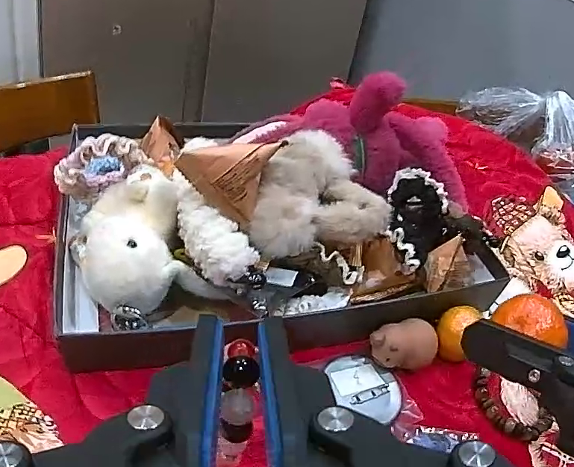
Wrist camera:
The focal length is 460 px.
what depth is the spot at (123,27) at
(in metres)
About 1.01 m.
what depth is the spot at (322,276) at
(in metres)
About 0.29 m.
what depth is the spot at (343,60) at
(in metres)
About 1.31 m.
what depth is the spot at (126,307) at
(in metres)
About 0.24 m.
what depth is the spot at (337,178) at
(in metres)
About 0.30 m.
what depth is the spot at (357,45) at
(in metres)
About 1.37 m.
